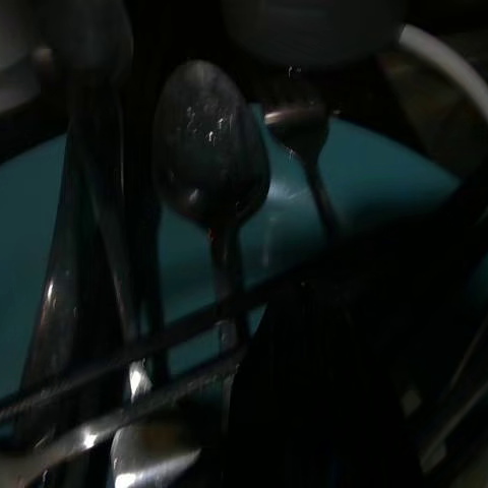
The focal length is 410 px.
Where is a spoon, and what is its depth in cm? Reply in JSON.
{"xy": [209, 153], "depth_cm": 13.8}
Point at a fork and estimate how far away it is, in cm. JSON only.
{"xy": [299, 121], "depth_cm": 15.0}
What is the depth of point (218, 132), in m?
0.14
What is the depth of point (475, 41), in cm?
24.7
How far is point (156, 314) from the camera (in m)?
0.14
